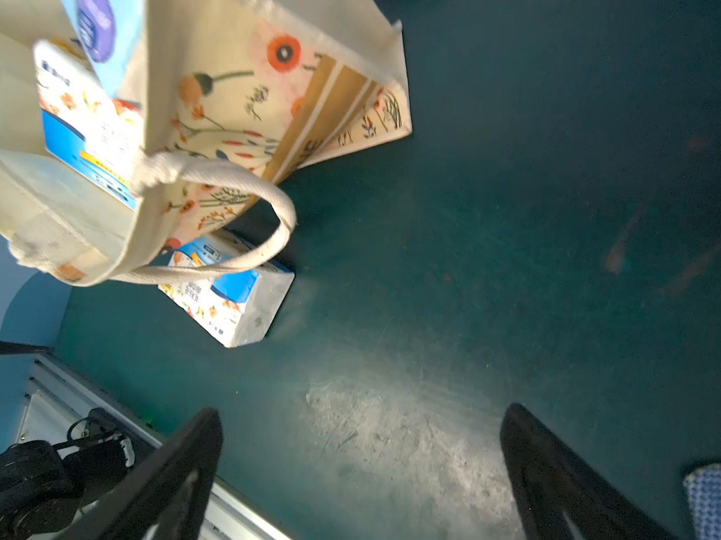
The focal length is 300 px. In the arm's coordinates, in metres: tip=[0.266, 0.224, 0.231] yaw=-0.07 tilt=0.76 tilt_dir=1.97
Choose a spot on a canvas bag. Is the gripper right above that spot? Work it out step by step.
Canvas bag: at (72, 232)
Spot straight below the gripper: (445, 360)
Offset right in the image ≈ -0.245 m
Offset up in the image ≈ 0.094 m
Image right, in the arm's axes = (cos(yaw), sin(yaw)) = (cos(-0.07), sin(-0.07)) = (0.998, -0.070)
Image up, in the arm's axes = (-sin(yaw), cos(yaw)) = (0.070, 0.998)
Move = offset right · image right + offset up · image up = -0.245 · (0.998, -0.070) + 0.094 · (0.070, 0.998) = (-0.238, 0.111) m
New position = tip + move = (0.266, 0.224) + (-0.238, 0.111) = (0.028, 0.335) m
Length of the move = √((-0.238)² + 0.111²) = 0.263 m
Lined up (within 0.02 m)? 0.263 ≥ 0.02, so no
